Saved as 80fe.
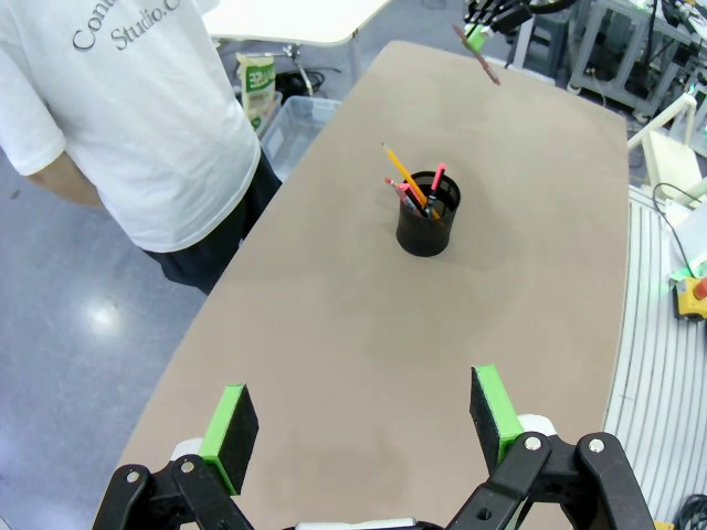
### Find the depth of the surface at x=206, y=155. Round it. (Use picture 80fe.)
67 cm.

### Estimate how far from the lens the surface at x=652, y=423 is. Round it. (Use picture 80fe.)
57 cm.

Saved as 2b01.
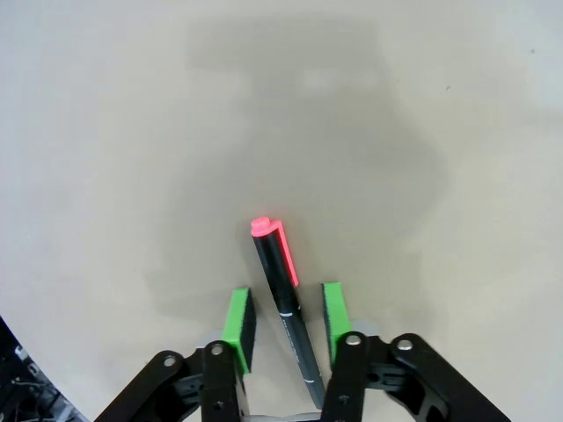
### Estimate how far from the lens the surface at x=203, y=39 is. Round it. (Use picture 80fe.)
58 cm.

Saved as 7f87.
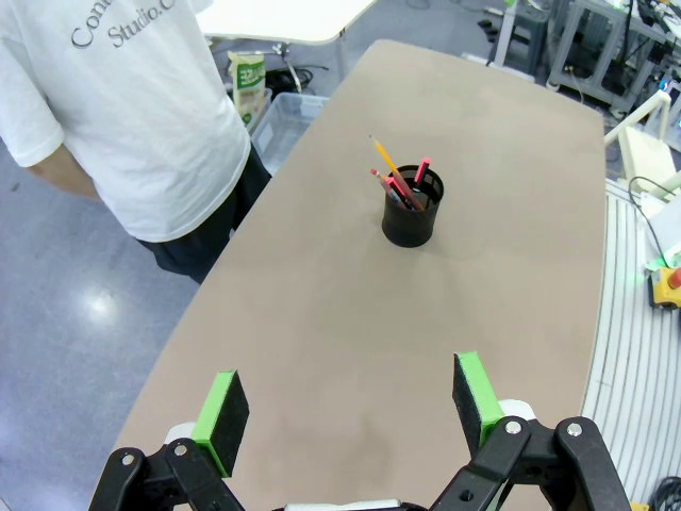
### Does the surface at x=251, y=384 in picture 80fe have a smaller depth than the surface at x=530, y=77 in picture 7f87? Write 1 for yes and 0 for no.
1

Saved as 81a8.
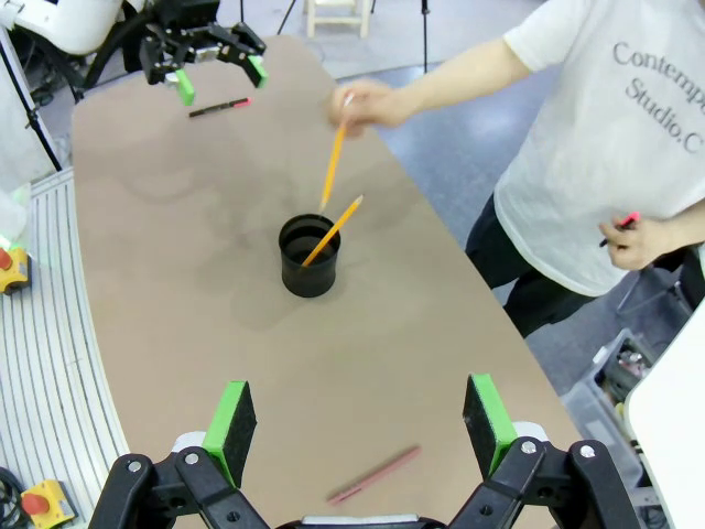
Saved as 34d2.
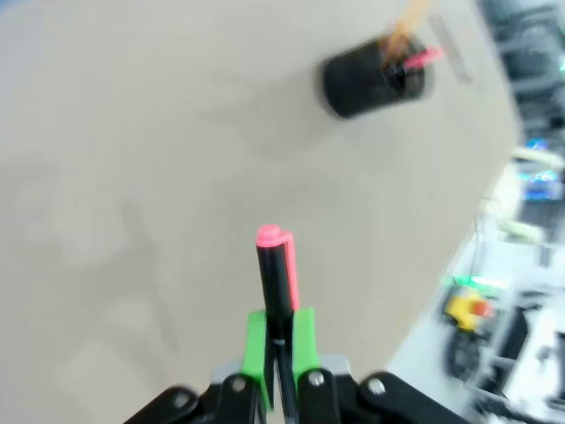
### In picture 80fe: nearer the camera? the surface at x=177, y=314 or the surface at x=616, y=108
The surface at x=177, y=314.

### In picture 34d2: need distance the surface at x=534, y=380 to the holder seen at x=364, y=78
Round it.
122 cm.

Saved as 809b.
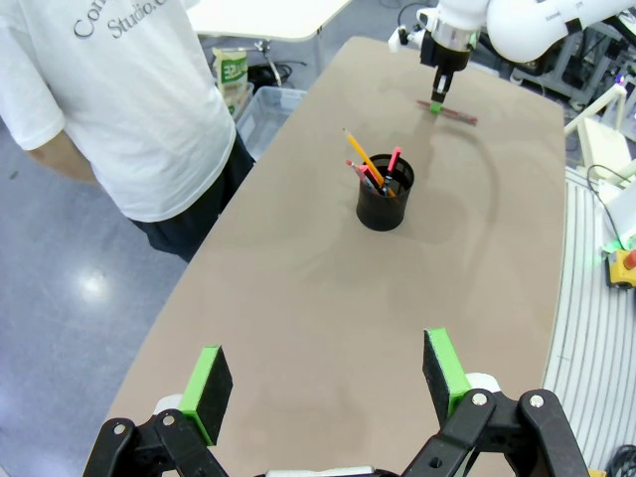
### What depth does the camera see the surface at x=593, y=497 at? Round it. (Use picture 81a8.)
7 cm.

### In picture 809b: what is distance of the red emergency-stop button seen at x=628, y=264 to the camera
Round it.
60 cm.

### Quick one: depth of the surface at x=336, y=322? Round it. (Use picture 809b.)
52 cm.

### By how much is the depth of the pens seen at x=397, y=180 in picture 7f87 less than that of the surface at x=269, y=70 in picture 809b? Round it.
161 cm.

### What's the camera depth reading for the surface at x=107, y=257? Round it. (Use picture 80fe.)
175 cm.

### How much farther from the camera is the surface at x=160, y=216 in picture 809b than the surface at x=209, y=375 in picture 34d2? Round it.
40 cm.

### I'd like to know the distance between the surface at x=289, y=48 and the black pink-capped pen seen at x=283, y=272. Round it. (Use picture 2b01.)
10 cm.

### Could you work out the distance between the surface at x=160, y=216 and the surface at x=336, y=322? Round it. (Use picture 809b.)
47 cm.

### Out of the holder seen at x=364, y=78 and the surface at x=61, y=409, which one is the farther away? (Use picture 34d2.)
The holder seen at x=364, y=78.

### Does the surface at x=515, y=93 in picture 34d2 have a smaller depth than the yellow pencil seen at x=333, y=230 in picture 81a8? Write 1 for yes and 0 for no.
0

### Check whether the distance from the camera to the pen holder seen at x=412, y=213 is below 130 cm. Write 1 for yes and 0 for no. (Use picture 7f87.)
1

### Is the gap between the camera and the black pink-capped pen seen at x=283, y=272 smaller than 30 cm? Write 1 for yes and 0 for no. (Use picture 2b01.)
1

